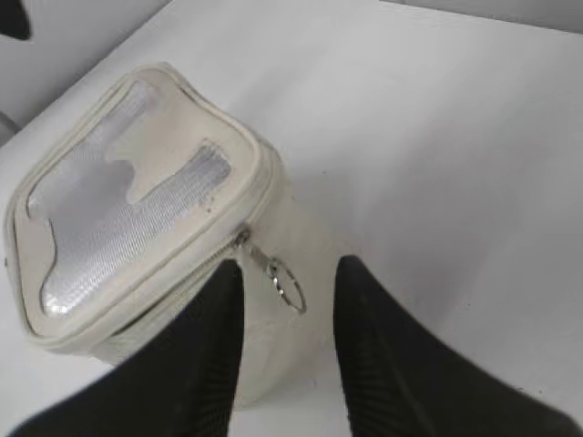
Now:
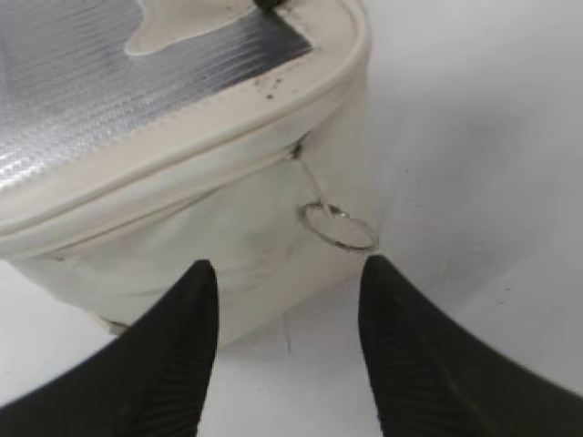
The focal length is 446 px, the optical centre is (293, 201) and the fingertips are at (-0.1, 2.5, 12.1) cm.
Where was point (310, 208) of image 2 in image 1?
[274, 271]
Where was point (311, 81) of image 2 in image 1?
[230, 194]
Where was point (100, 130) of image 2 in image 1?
[127, 250]
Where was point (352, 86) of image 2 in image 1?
[268, 188]
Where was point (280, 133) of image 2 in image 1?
[218, 231]
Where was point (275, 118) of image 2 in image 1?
[212, 223]
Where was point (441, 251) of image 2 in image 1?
[412, 279]
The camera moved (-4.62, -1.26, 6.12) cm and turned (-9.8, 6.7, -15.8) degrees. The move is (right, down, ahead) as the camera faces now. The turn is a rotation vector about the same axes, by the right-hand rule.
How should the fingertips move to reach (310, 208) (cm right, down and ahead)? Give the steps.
Match in image 1: (274, 271)
Lens distortion: small
Corrected for the turn = (274, 271) rotated by (9.8, -6.7, 15.8) degrees = (214, 180)
Parallax in x = 214 - 310 = -96 px
Pixels from centre = 214 - 293 = -79 px
Depth = (focal length × move right - pixels from centre × move ahead) / parallax = (446 × (-4.62) - (-79) × 6.12) / (-96) = (-2060.52 - (-483.48)) / (-96) = -1577.04 / (-96) = 16.4 cm
Right of the camera = (x - centre x) × depth / focal length = (310 - 293) × 16.4 / 446 = 0.6 cm
Down from the camera = (y - centre y) × depth / focal length = (208 - 201) × 16.4 / 446 = 0.3 cm
From the fingertips = (right, down, depth) - fingertips = (0.6, 0.3, 16.4) - (-0.1, 2.5, 12.1) = (0.7, -2.2, 4.3) cm
Between the fingers? no
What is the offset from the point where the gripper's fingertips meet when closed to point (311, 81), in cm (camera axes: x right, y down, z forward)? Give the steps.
Match in image 1: (230, 194)
Lens distortion: small
Corrected for the turn = (230, 194) rotated by (9.8, -6.7, 15.8) degrees = (190, 91)
Parallax in x = 190 - 311 = -121 px
Pixels from centre = 190 - 293 = -103 px
Depth = (focal length × move right - pixels from centre × move ahead) / parallax = (446 × (-4.62) - (-103) × 6.12) / (-121) = (-2060.52 - (-630.36)) / (-121) = -1430.16 / (-121) = 11.8 cm
Right of the camera = (x - centre x) × depth / focal length = (311 - 293) × 11.8 / 446 = 0.5 cm
Down from the camera = (y - centre y) × depth / focal length = (81 - 201) × 11.8 / 446 = -3.2 cm
From the fingertips = (right, down, depth) - fingertips = (0.5, -3.2, 11.8) - (-0.1, 2.5, 12.1) = (0.6, -5.7, -0.3) cm
Between the fingers? no
